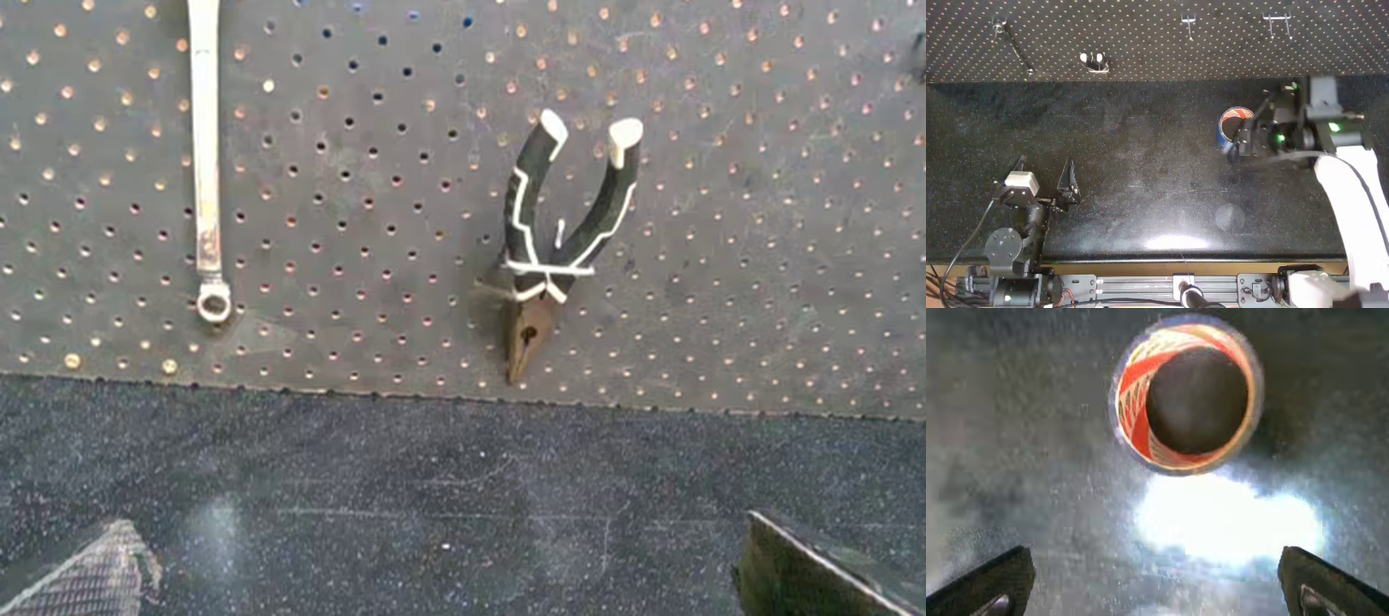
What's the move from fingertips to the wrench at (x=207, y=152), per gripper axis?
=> In the end effector's own frame, reaching the wrench at (x=207, y=152) takes a move of 0.118 m to the left, 0.016 m up and 0.225 m forward.
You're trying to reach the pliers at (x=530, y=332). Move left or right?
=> For alignment with the pliers at (x=530, y=332), the direction of travel is right.
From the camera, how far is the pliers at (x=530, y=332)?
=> From where the picture was taken, the pliers at (x=530, y=332) is about 0.359 m away.
